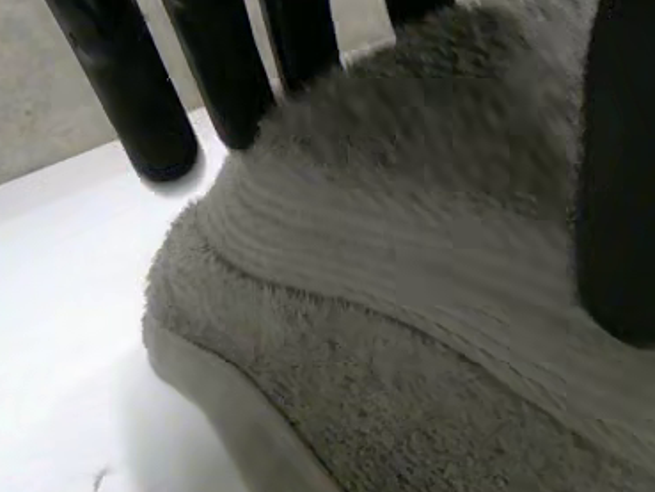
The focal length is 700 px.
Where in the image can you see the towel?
(449, 329)

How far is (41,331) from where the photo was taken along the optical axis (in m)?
0.379

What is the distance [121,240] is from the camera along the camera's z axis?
446mm

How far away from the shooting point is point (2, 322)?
1.300 ft

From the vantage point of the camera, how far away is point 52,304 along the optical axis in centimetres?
39.9

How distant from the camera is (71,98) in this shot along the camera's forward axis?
659mm

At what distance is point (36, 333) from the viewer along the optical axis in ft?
1.243
